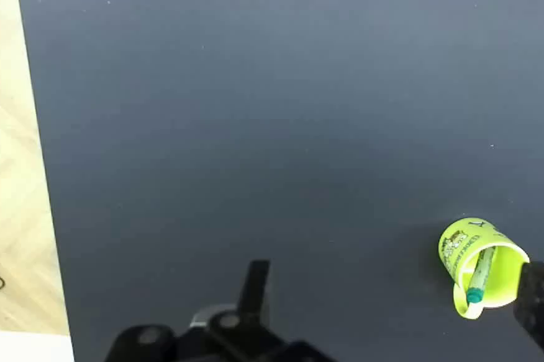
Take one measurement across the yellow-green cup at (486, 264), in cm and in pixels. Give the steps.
Actual span ≈ 11.9 cm
Edge pixels: (472, 217), (499, 306)
Apparent span = √((499 − 472)² + (306 − 217)²) = 93 px
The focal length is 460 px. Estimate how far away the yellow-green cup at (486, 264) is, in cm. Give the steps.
Distance = focal length × actual span / apparent span = 460 × 11.9 / 93 = 58.9 cm
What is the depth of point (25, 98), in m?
1.300
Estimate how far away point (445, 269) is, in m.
0.649
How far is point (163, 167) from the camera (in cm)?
59.3
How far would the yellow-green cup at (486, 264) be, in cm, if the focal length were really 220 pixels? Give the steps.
Distance = focal length × actual span / apparent span = 220 × 11.9 / 93 = 28.2 cm
